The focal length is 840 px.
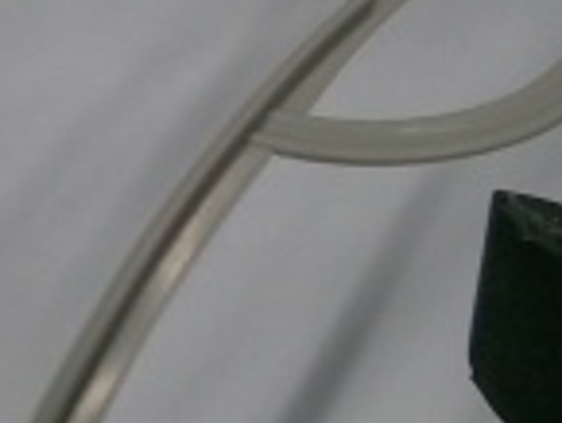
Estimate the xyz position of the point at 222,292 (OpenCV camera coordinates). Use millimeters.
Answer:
(-19, 26, 273)

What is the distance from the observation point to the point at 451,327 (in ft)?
0.905

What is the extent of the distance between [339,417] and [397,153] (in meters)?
0.096

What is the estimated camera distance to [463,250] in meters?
0.290

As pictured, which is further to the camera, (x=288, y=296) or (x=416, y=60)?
(x=416, y=60)

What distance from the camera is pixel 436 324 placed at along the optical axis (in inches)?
10.86

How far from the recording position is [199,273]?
0.276 metres

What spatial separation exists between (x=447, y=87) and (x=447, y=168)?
35 mm

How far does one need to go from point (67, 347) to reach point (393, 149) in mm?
131

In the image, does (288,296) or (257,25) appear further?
(257,25)

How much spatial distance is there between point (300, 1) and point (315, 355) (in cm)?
14.5

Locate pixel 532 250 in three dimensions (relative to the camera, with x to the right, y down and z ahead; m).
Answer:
(0.025, 0.004, 0.094)

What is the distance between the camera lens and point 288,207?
291 mm

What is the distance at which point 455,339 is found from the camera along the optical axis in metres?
0.274

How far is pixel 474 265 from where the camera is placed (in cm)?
28.8

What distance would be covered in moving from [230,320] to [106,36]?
12.5cm

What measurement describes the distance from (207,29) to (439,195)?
0.106 metres

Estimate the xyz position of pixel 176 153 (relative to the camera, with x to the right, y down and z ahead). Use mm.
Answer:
(-37, -21, 296)

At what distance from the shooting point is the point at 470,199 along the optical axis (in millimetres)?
300

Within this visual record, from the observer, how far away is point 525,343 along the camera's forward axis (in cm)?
9.7
